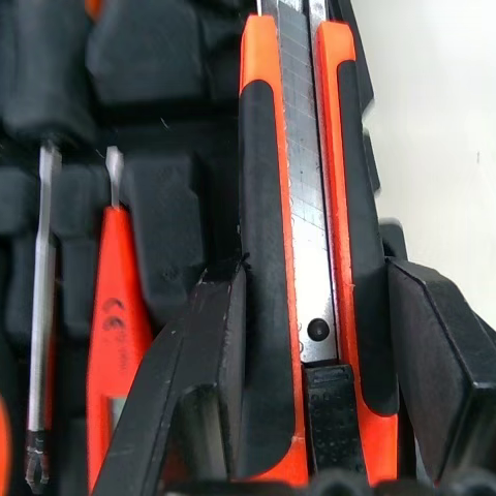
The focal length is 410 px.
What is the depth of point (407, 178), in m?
0.145
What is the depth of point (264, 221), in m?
0.099
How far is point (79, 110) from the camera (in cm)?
12.1
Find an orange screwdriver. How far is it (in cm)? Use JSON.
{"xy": [121, 336], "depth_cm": 10.4}
